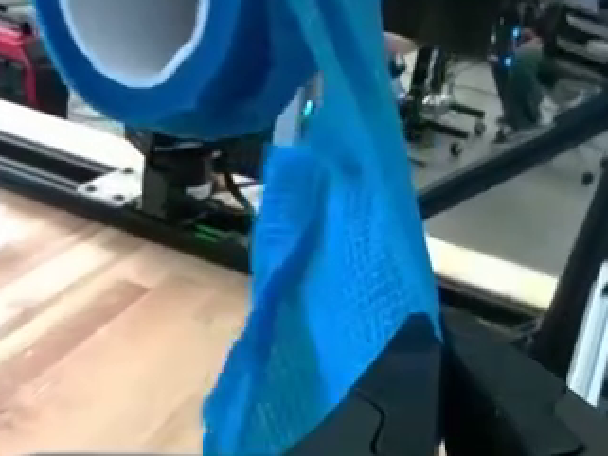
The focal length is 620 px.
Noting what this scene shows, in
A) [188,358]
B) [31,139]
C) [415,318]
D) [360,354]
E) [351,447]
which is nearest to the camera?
[351,447]

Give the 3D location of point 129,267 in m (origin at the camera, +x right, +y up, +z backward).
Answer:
(-0.145, -0.034, -0.535)

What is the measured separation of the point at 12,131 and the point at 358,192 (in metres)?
0.675

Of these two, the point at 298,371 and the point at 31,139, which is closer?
the point at 298,371

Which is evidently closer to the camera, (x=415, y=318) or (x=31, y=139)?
(x=415, y=318)

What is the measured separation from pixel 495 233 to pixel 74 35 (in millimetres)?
2540

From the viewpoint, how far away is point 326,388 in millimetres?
129

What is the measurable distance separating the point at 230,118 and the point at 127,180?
54.9 centimetres

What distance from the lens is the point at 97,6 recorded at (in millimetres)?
88

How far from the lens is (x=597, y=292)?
1.355ft

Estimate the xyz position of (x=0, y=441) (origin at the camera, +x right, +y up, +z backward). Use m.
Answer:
(-0.169, -0.120, -0.362)

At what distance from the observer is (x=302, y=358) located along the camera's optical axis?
0.134 meters

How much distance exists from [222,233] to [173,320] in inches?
4.25

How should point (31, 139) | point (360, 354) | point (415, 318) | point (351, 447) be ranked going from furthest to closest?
point (31, 139)
point (360, 354)
point (415, 318)
point (351, 447)

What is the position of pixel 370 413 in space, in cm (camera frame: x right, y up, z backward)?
(0.7, -2.0, -6.7)

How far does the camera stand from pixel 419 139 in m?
3.166

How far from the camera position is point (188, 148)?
54.1cm

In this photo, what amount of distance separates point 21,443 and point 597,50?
356 mm

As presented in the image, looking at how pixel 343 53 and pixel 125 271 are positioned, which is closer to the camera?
pixel 343 53

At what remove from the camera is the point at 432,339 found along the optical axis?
8.9 centimetres

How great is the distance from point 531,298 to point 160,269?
0.331m

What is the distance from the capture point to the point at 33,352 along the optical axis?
16.89 inches

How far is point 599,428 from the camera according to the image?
0.060 metres
